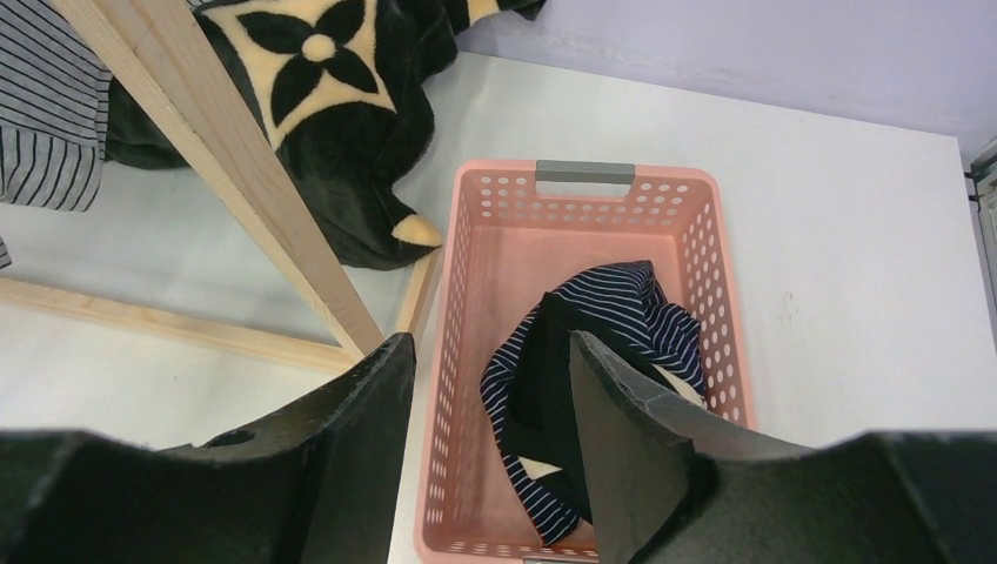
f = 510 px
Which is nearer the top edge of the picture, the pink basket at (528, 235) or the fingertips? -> the pink basket at (528, 235)
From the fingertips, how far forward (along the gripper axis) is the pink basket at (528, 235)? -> roughly 253 millimetres
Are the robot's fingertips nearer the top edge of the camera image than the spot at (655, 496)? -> yes
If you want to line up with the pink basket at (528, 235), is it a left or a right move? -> right
